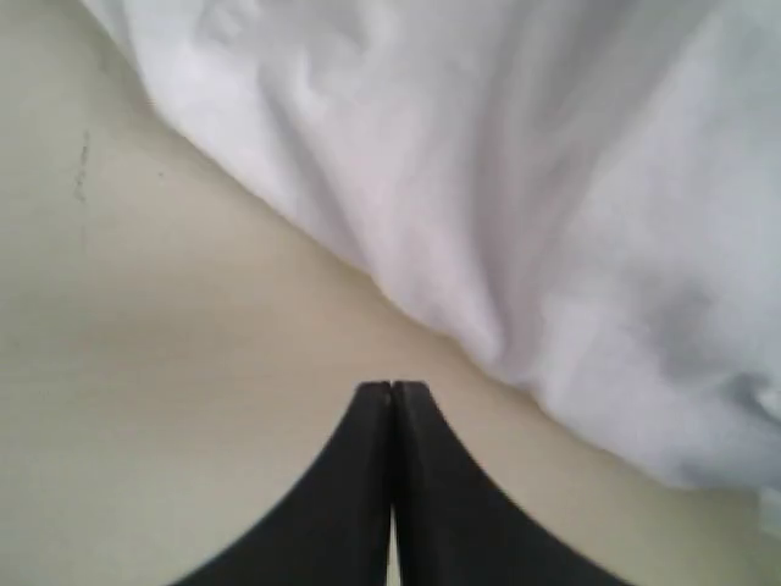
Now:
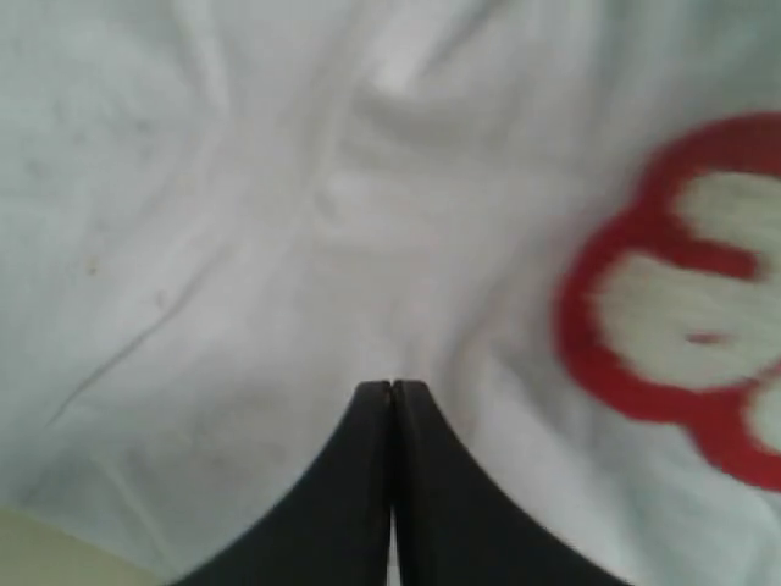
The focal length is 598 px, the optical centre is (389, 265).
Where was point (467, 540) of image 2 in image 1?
on the gripper
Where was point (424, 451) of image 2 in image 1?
on the gripper
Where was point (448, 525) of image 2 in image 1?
on the gripper
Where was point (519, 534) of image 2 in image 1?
on the gripper
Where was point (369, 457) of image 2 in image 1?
on the gripper
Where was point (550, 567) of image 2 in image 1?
on the gripper
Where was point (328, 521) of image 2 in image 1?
on the gripper
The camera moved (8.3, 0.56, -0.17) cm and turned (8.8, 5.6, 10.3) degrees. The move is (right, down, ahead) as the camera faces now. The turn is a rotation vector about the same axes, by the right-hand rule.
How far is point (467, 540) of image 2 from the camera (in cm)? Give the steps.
Same point in image 1: it moves with the camera, so can't triangulate
Depth ≈ 6.7 cm
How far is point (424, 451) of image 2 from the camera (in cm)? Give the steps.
Same point in image 1: it moves with the camera, so can't triangulate
Depth ≈ 8.8 cm
